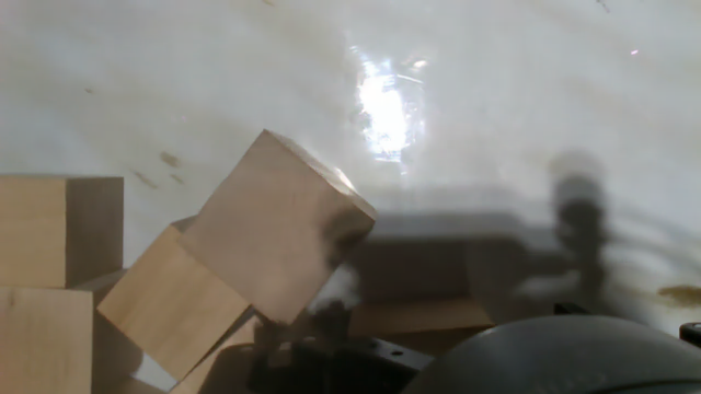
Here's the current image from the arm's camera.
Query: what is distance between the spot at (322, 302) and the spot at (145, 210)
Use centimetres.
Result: 10.5
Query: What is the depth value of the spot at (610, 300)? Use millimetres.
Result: 253
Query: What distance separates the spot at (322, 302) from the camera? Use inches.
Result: 10.2
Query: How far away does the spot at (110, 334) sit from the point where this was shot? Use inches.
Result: 9.0
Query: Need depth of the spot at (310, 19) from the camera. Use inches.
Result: 9.9
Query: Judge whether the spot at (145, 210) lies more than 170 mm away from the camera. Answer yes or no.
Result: Yes
